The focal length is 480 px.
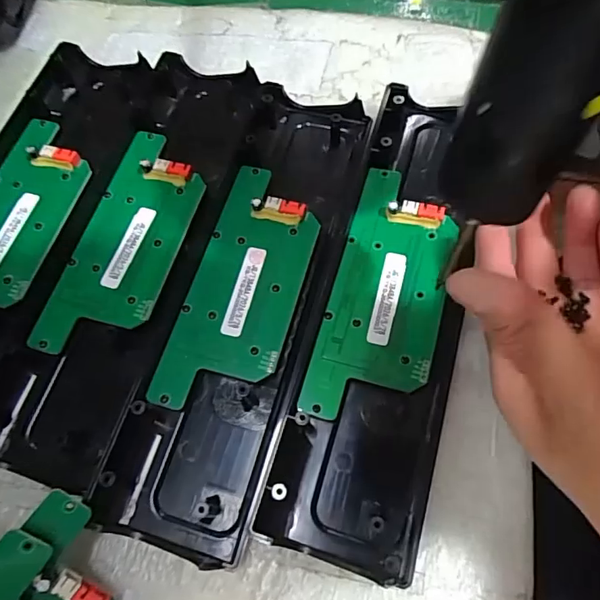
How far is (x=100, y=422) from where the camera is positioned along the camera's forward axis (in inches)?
8.80

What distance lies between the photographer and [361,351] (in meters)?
0.225

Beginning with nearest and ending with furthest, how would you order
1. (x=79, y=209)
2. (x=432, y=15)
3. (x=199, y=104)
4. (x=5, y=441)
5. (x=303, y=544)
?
(x=303, y=544)
(x=5, y=441)
(x=79, y=209)
(x=199, y=104)
(x=432, y=15)

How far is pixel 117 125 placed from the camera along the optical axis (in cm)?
29.4

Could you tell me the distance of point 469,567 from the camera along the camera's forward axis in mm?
196

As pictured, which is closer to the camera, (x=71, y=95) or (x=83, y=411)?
(x=83, y=411)

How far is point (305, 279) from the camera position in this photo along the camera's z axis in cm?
24.3

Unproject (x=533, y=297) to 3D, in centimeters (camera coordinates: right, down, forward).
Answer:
(7.4, -0.1, 15.0)

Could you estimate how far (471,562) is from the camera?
0.645 ft

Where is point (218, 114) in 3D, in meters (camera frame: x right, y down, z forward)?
(-0.050, -0.114, 0.293)

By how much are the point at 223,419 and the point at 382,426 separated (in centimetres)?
7.4

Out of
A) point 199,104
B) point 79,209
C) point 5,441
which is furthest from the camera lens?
point 199,104

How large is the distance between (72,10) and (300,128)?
20.8 centimetres

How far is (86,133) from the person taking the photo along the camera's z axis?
0.976 feet

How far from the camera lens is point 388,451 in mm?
214

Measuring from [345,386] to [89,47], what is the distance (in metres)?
0.292

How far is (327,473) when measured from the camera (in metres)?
0.212

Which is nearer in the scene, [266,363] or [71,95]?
[266,363]

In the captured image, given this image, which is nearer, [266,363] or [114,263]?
[266,363]

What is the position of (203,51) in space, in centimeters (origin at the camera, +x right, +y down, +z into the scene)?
(-6.5, -16.8, 32.2)

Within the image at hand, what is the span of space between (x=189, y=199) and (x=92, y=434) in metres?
0.129

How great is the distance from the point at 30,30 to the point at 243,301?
0.270 m

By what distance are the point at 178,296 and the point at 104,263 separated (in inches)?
1.81
